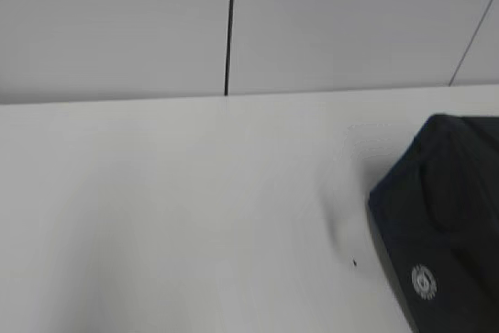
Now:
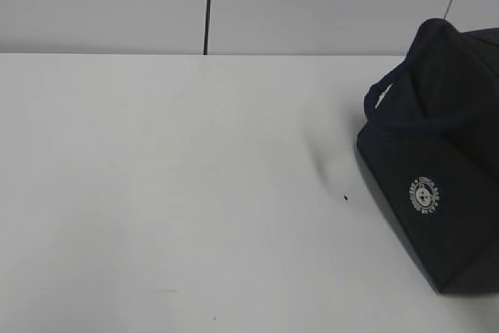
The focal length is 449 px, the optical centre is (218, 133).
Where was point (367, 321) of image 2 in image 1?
out of view
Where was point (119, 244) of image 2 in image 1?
[156, 309]
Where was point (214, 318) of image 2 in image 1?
out of view
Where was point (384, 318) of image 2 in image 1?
out of view
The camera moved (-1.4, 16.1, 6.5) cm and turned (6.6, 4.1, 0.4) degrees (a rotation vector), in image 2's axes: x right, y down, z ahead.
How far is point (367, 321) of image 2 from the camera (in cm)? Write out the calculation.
Match in image 1: out of view, so can't triangulate
Depth by eye ≈ 39.7 cm
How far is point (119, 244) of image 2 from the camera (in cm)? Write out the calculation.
Match in image 1: (156, 309)
Lens distortion: small
Without the rotation = (156, 309) rotated by (-6.6, -4.1, -0.4) degrees = (120, 375)
Parallax in y = 375 - 244 = 131 px
Pixels from centre = 375 - 133 = 242 px
Depth = (focal length × move down - pixels from centre × move ahead) / parallax = (449 × 16.1 - 242 × 6.5) / 131 = (7228.9 - 1573) / 131 = 5655.9 / 131 = 43.2 cm
